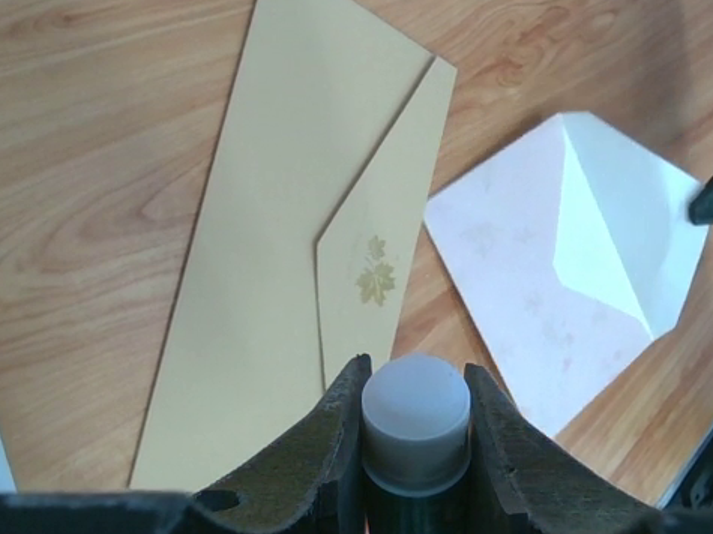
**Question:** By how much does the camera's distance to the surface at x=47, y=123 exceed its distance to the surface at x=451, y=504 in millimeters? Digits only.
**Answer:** 116

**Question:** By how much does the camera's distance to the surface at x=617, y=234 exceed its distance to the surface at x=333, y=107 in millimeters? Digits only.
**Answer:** 86

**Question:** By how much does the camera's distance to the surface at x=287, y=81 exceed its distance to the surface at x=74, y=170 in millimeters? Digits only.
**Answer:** 46

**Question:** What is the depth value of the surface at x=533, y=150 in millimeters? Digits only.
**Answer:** 373

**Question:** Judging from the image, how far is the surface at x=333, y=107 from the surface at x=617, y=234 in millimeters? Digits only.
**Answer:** 195

